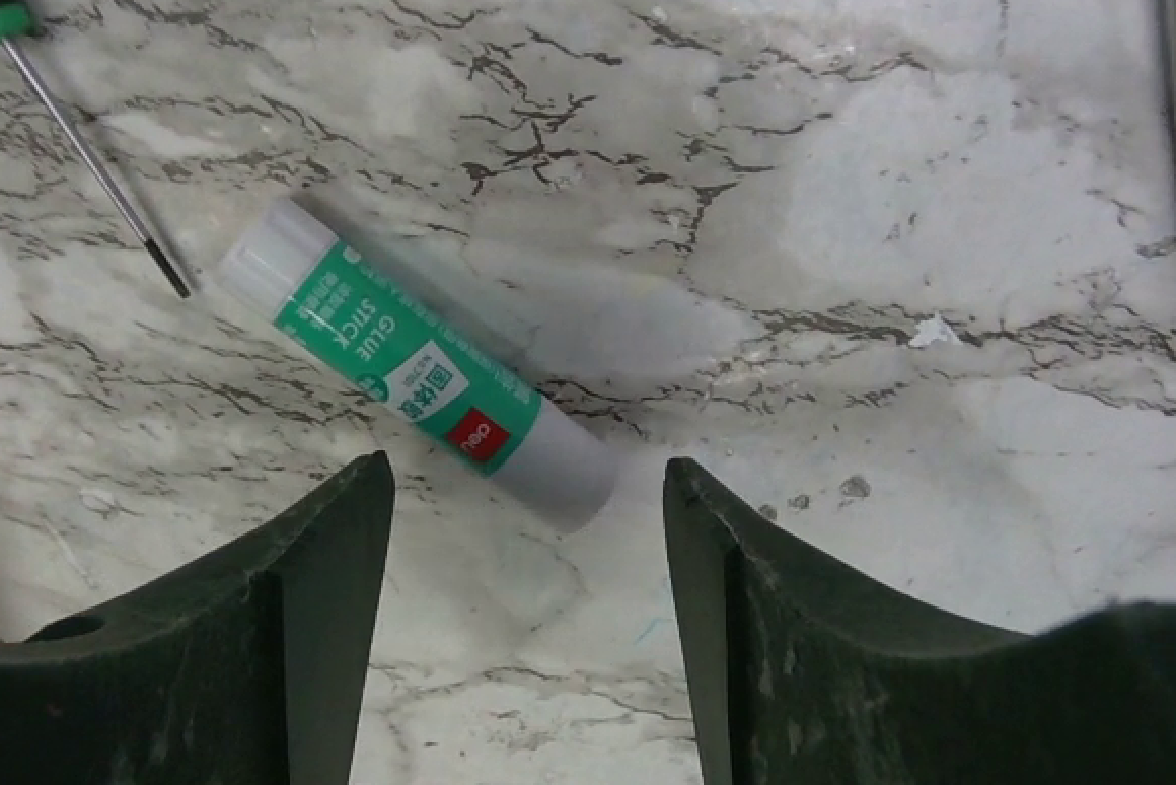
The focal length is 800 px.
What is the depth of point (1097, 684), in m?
0.034
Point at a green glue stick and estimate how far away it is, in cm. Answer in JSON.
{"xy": [290, 266], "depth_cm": 13.8}
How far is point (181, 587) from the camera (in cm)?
8.7
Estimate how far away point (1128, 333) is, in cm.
15.7
